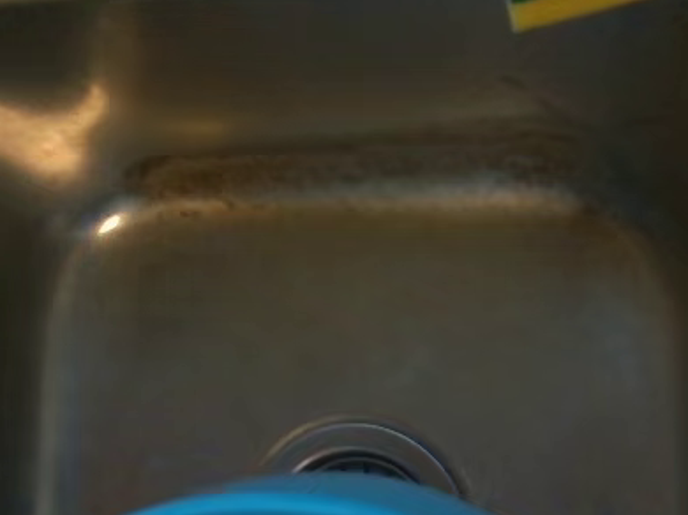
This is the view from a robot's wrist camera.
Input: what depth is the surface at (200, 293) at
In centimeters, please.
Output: 50.4
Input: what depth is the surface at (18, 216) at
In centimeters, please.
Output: 49.8
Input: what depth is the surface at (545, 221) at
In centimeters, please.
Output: 47.7
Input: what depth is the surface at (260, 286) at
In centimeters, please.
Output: 49.9
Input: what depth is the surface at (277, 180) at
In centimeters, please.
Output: 50.4
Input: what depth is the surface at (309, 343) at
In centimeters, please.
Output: 48.8
